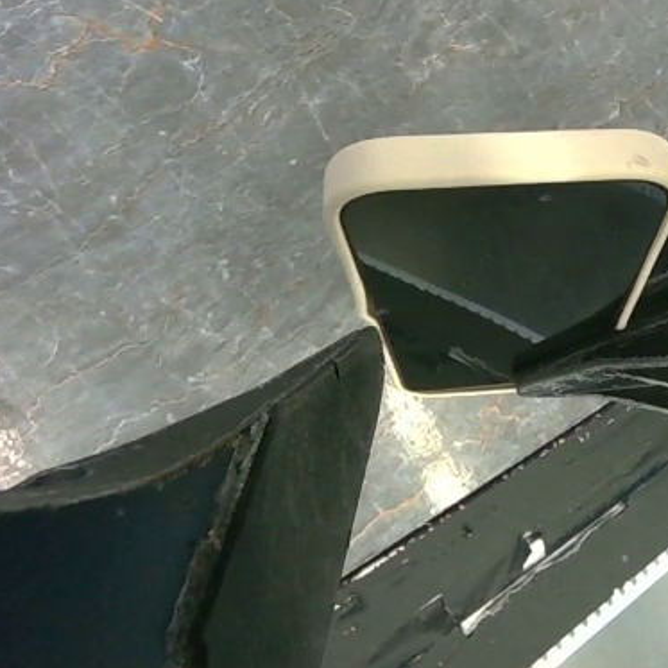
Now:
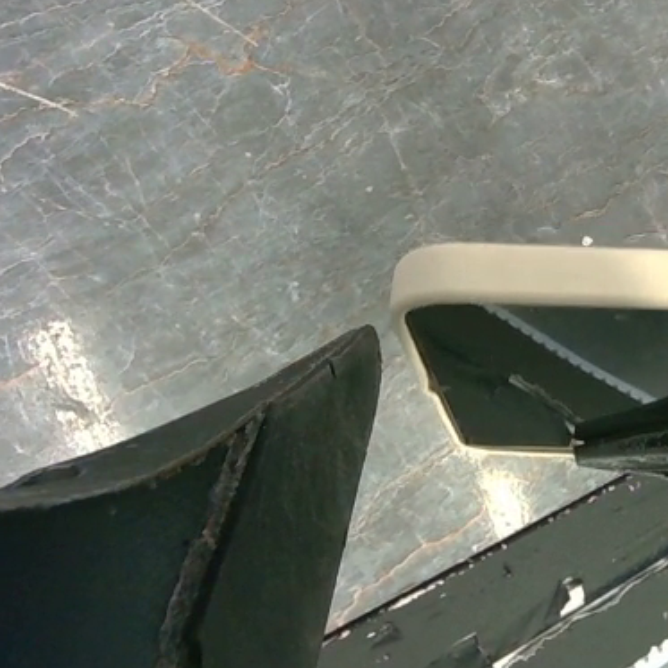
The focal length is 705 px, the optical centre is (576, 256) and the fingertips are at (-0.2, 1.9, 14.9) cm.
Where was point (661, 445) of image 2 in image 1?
[596, 357]
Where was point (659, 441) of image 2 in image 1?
[594, 354]
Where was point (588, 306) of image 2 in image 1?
[512, 184]
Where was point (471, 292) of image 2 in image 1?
[399, 180]
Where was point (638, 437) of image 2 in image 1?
[574, 355]
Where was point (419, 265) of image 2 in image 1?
[349, 162]
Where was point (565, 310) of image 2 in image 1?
[490, 198]
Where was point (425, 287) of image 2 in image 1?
[355, 180]
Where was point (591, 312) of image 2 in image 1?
[517, 195]
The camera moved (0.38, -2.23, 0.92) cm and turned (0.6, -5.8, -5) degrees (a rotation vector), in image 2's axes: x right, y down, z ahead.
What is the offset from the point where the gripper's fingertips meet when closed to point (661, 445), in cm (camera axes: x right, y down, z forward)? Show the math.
Same point in image 1: (596, 357)
Lens distortion: small
Without the rotation = (596, 357) rotated by (-0.6, 5.8, 5) degrees = (659, 370)
Parallax in y = 370 - 445 = -75 px
Pixels from centre = 370 - 256 = 114 px
Depth = (focal length · move down - pixels from centre · move ahead) / parallax = (705 · (-2.23) - 114 · 0.92) / (-75) = (-1572.15 - 104.88) / (-75) = -1677.03 / (-75) = 22.4 cm
Right of the camera = (x - centre x) · depth / focal length = (661 - 576) · 22.4 / 705 = 2.7 cm
Down from the camera = (y - centre y) · depth / focal length = (445 - 256) · 22.4 / 705 = 6.0 cm
From the fingertips = (right, down, depth) - fingertips = (2.7, 6.0, 22.4) - (-0.2, 1.9, 14.9) = (2.9, 4.1, 7.5) cm
Would the fingertips close on that exact spot? no
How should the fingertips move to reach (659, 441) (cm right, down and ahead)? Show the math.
Same point in image 1: (594, 354)
Lens distortion: small
Without the rotation = (594, 354) rotated by (-0.6, 5.8, 5) degrees = (657, 367)
Parallax in y = 367 - 441 = -74 px
Pixels from centre = 367 - 256 = 111 px
Depth = (focal length · move down - pixels from centre · move ahead) / parallax = (705 · (-2.23) - 111 · 0.92) / (-74) = (-1572.15 - 102.12) / (-74) = -1674.27 / (-74) = 22.6 cm
Right of the camera = (x - centre x) · depth / focal length = (659 - 576) · 22.6 / 705 = 2.7 cm
Down from the camera = (y - centre y) · depth / focal length = (441 - 256) · 22.6 / 705 = 5.9 cm
From the fingertips = (right, down, depth) - fingertips = (2.7, 5.9, 22.6) - (-0.2, 1.9, 14.9) = (2.9, 4.0, 7.7) cm
Would the fingertips close on that exact spot? no
